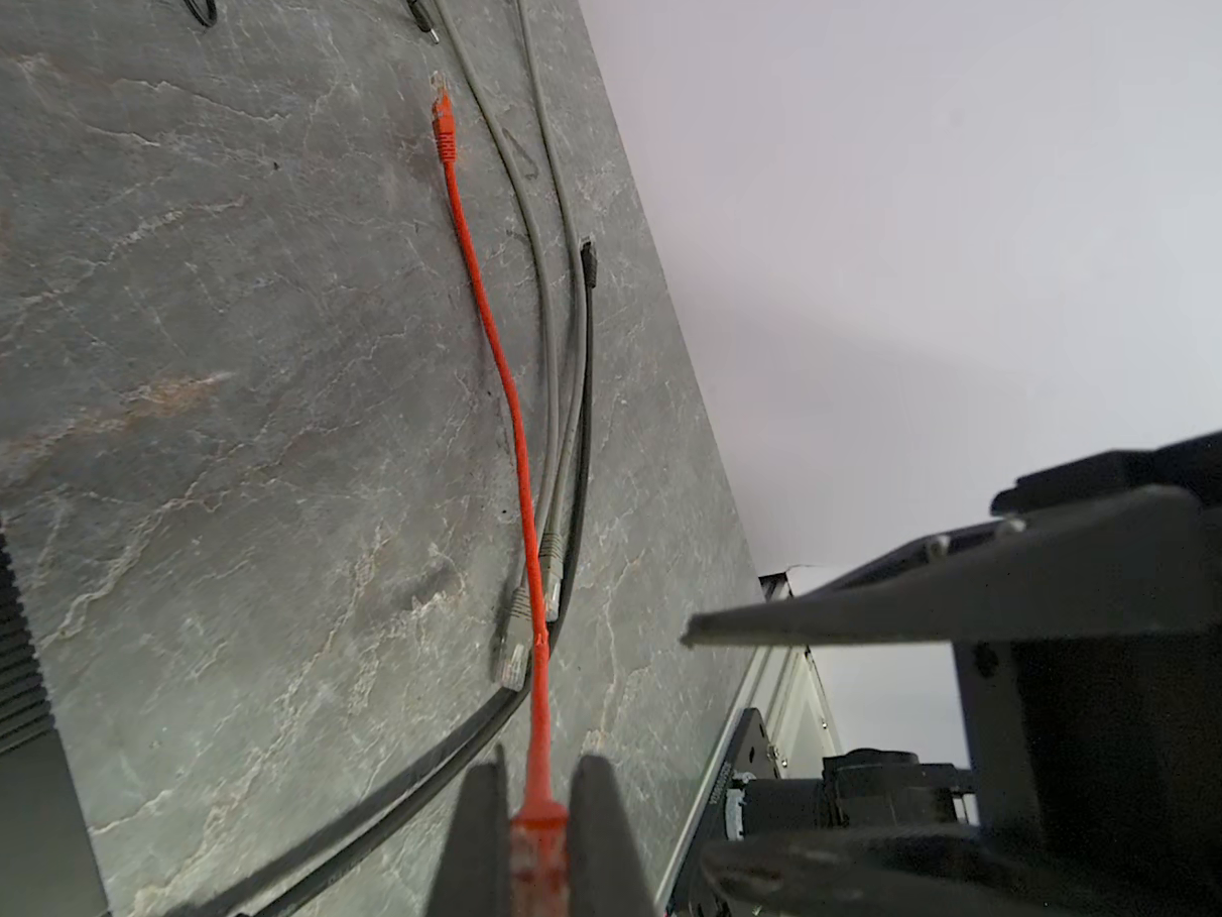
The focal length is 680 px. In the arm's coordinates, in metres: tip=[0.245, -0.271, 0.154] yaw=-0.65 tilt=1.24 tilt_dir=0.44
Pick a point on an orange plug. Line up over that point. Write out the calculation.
Orange plug: pixel (534, 880)
Where the gripper would land: (101, 828)
Gap right in the picture ≈ -0.005 m (as if seen from straight overhead; perspective puts the point's pixel right of the landing spot)
Gap up in the picture ≈ -0.008 m
Picture right, in the arm's axes = (cos(yaw), sin(yaw)) = (cos(-0.65), sin(-0.65)) = (0.796, -0.605)
Picture up, in the arm's axes = (-sin(yaw), cos(yaw)) = (0.605, 0.796)
Move = gap right · picture right + gap up · picture up = -0.005 · (0.796, -0.605) + (-0.008) · (0.605, 0.796) = (-0.009, -0.003) m
New position = tip + move = (0.245, -0.271) + (-0.009, -0.003) = (0.236, -0.274) m
Length of the move = √((-0.009)² + (-0.003)²) = 0.009 m
Lined up already (within 0.02 m)? 0.009 < 0.02, so yes
